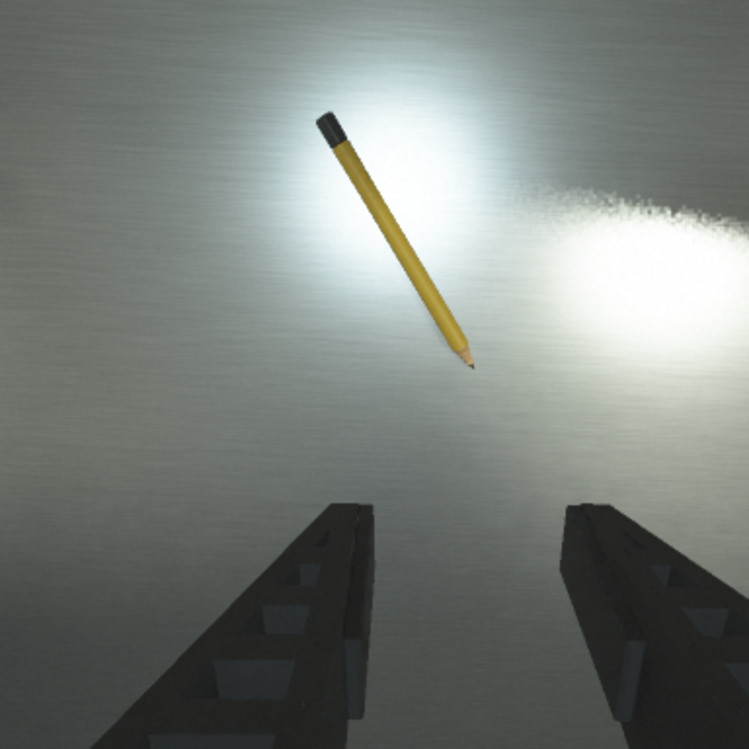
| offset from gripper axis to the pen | 1.6 centimetres left and 2.1 centimetres up |
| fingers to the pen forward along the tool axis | 20.5 centimetres |
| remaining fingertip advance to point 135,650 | 20.3 centimetres |
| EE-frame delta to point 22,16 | 17.7 centimetres left, 11.3 centimetres up and 21.3 centimetres forward |
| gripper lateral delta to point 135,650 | 17.8 centimetres left |
